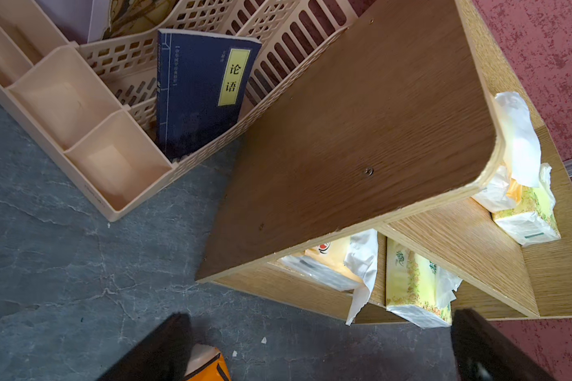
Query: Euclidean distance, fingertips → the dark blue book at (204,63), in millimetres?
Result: roughly 351 millimetres
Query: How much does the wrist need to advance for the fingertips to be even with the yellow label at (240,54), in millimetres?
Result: roughly 345 millimetres
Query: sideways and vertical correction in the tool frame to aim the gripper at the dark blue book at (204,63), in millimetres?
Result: left 153 millimetres / up 42 millimetres
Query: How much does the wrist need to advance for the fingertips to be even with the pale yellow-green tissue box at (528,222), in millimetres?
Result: roughly 199 millimetres
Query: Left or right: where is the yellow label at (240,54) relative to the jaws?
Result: left
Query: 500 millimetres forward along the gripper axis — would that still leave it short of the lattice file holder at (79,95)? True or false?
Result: false
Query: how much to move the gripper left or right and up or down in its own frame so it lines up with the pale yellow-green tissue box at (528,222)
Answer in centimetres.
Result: right 24.2 centimetres / down 11.1 centimetres
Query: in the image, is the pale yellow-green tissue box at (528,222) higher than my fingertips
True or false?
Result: true
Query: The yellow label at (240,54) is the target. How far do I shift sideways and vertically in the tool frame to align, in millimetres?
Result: left 114 millimetres / up 48 millimetres
